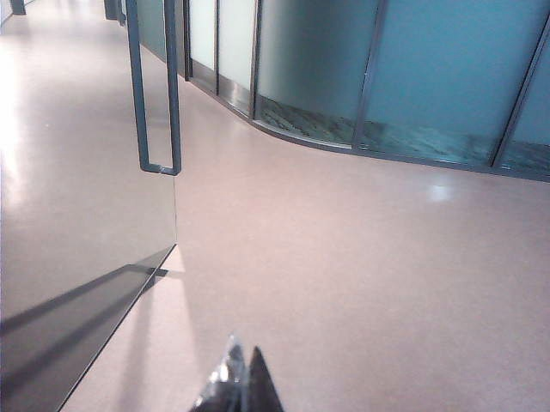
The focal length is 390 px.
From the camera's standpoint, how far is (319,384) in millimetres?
1119

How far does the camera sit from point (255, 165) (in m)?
2.473

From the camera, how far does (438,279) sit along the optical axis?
162.8 cm

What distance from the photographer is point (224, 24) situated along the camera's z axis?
124.88 inches

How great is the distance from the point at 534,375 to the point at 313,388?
0.720 m

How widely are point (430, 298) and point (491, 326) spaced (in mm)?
221

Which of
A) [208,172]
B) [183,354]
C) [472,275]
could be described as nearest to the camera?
[183,354]

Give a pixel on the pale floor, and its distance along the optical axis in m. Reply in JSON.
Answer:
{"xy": [361, 284], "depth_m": 1.543}

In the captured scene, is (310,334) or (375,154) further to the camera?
(375,154)

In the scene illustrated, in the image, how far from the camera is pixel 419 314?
56.25 inches

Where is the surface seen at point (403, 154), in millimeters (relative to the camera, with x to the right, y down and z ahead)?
(867, -374, 2797)

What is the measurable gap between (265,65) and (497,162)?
5.866ft

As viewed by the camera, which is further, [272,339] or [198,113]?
[198,113]

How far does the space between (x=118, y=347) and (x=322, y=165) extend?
5.735ft

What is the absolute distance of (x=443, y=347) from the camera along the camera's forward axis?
4.256ft

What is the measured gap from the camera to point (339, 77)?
2649mm

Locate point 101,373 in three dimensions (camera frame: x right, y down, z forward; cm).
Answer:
(-49.8, 46.1, 108.3)

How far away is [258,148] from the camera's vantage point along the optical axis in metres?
2.749
